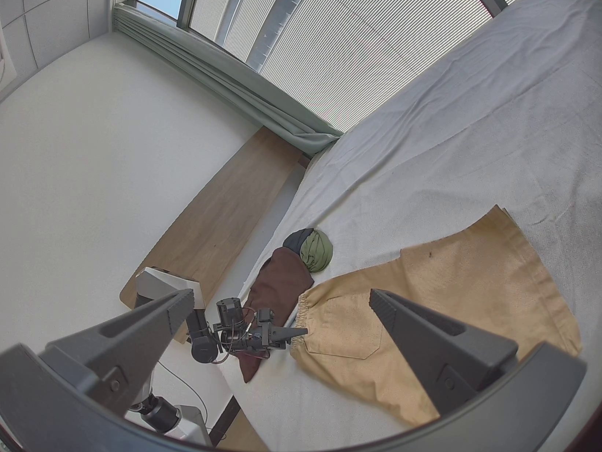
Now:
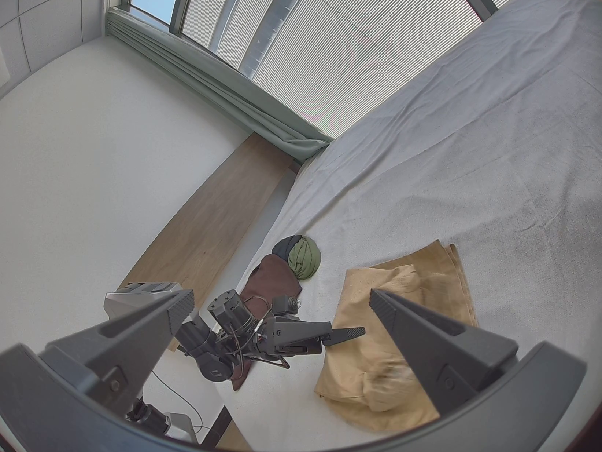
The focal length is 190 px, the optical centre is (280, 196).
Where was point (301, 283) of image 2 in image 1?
[313, 275]
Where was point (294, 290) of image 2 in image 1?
[305, 282]
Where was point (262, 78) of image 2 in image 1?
[270, 72]
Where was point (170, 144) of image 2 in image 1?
[180, 138]
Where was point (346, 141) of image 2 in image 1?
[357, 135]
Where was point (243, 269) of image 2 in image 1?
[253, 262]
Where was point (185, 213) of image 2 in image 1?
[195, 206]
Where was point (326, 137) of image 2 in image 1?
[336, 131]
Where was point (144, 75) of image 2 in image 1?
[152, 69]
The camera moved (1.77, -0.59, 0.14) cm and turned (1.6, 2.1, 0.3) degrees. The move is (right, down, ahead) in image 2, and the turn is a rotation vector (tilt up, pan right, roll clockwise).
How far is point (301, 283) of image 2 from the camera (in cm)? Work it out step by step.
Match in image 1: (313, 275)
Lens distortion: small
With the camera's turn undone = (313, 275) rotated by (-1.6, -2.1, -0.3) degrees = (307, 281)
Disparity in x = 307 − 301 = 6 px, too small to triangulate
Estimated depth ≈ 52.7 cm
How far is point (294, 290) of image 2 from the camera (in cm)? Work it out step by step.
Match in image 1: (305, 282)
Lens distortion: small
With the camera's turn undone = (305, 282) rotated by (-1.6, -2.1, -0.3) degrees = (299, 288)
Disparity in x = 299 − 294 = 5 px, too small to triangulate
Estimated depth ≈ 50.9 cm
